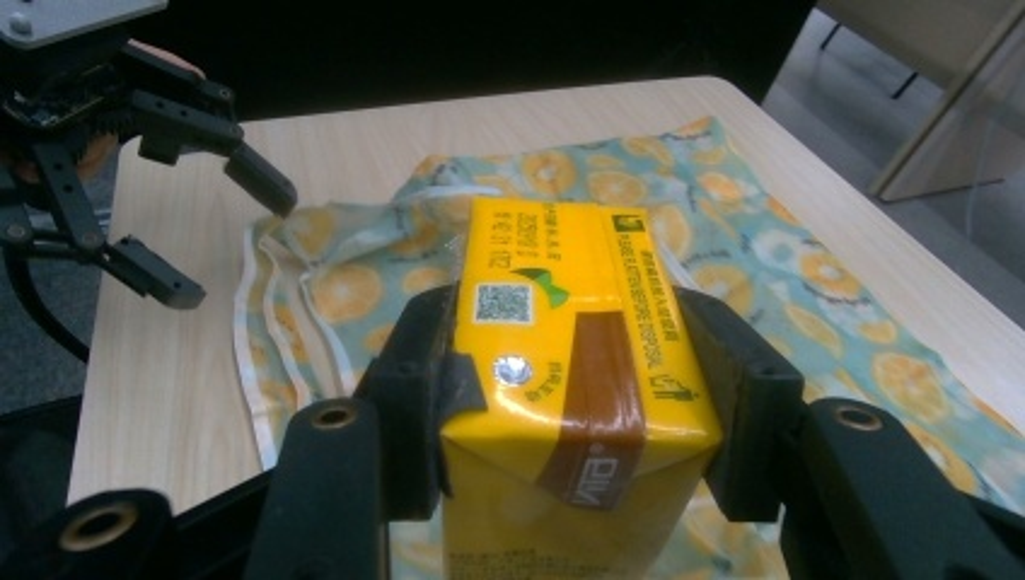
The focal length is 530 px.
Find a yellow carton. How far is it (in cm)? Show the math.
Pixel: (581, 455)
Edge pixels: (482, 389), (704, 389)
Apparent size = 704 - 482 = 222 px
Physical size ≈ 3.4 cm
Distance = focal length × physical size / apparent size = 530 × 3.4 / 222 = 8.1 cm
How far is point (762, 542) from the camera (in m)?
0.243
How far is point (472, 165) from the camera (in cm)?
38.1
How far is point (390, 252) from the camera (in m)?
0.354
